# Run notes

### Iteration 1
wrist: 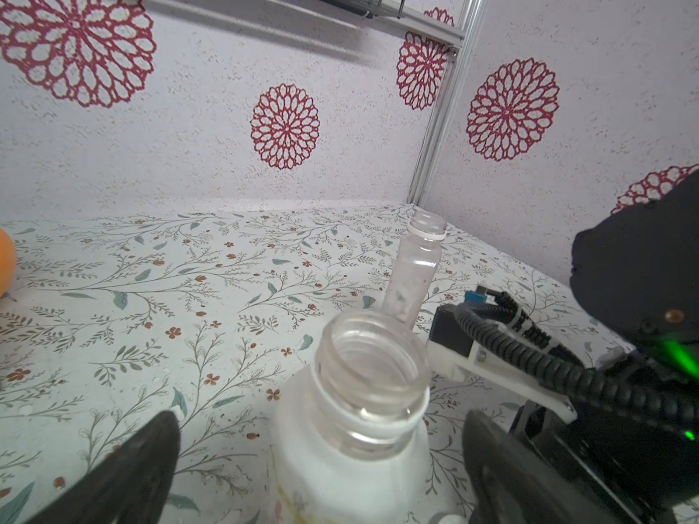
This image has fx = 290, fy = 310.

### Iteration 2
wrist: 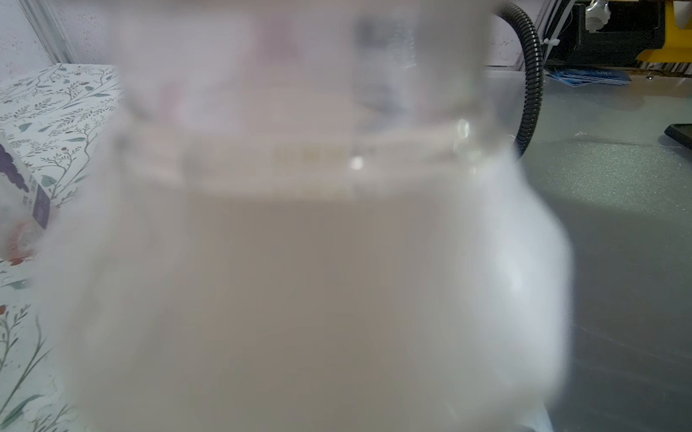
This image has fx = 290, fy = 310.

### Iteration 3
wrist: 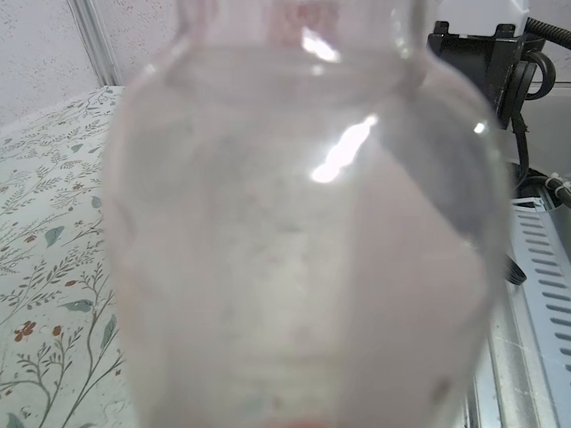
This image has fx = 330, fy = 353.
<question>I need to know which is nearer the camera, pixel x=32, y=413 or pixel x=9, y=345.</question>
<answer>pixel x=32, y=413</answer>
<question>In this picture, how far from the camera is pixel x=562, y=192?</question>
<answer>31.7 centimetres</answer>
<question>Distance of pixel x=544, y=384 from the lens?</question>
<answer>21.2 centimetres</answer>
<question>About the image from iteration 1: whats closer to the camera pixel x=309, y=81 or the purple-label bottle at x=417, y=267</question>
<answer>the purple-label bottle at x=417, y=267</answer>
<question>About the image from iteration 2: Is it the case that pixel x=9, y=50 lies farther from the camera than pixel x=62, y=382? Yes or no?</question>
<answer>yes</answer>
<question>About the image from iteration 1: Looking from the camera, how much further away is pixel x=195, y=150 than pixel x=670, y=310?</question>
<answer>43.0 centimetres</answer>
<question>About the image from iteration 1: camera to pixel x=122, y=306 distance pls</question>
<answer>32.1 centimetres</answer>
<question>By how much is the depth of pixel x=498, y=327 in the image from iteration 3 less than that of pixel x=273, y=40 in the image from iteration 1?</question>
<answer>30.6 centimetres</answer>
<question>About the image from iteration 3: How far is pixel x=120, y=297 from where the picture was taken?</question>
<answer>26.2 centimetres</answer>
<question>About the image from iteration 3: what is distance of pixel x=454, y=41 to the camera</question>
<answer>28.5 centimetres</answer>
